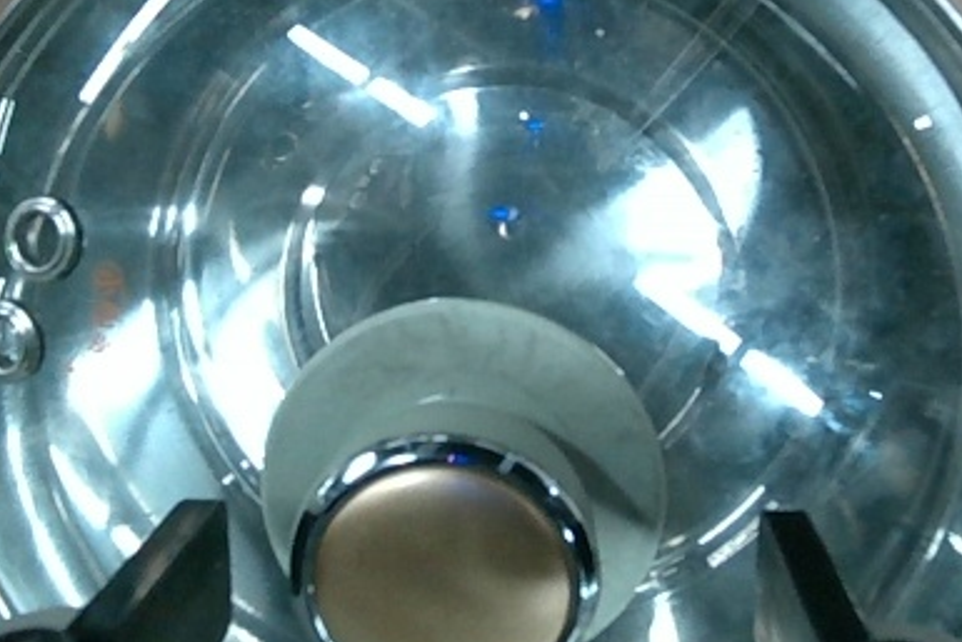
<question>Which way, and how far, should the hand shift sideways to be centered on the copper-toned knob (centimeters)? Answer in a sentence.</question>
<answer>Centering the tool tip on the copper-toned knob calls for a sideways translation of 0.6 centimetres to the left.</answer>
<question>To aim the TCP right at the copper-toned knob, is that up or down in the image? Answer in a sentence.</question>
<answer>The gripper, to aim squarely at the copper-toned knob, must move in the image up.</answer>
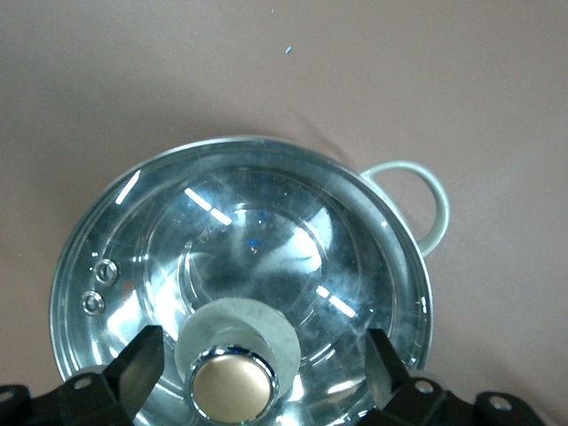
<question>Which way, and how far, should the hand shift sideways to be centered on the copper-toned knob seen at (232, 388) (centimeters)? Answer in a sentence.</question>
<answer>Centering the tool tip on the copper-toned knob seen at (232, 388) calls for a sideways translation of 1.6 centimetres to the left.</answer>
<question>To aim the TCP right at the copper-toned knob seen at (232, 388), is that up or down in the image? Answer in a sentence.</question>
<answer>The gripper, to aim squarely at the copper-toned knob seen at (232, 388), must move in the image down.</answer>
